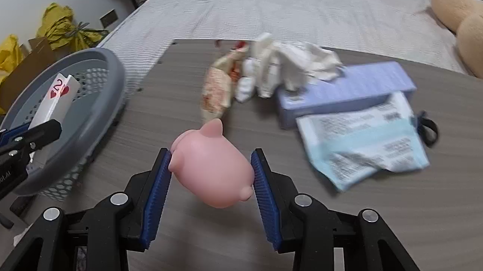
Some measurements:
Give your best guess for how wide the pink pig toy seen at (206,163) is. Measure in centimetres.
3.1 cm
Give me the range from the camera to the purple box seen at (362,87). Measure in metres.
0.182 m
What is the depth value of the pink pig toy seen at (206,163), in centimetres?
10.3 cm
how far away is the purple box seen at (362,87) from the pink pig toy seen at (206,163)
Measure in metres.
0.170 m
